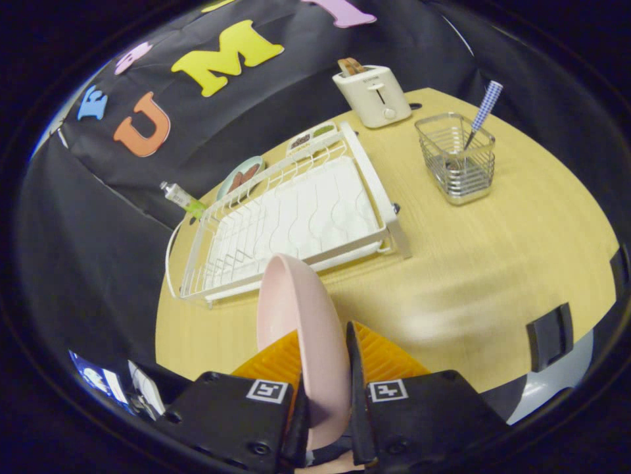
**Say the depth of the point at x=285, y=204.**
That's 43.7 cm.

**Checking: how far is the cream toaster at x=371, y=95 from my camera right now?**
About 34.4 cm.

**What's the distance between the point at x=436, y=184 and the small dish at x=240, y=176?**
Roughly 64.0 cm in a straight line.

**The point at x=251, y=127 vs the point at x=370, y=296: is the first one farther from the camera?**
Yes

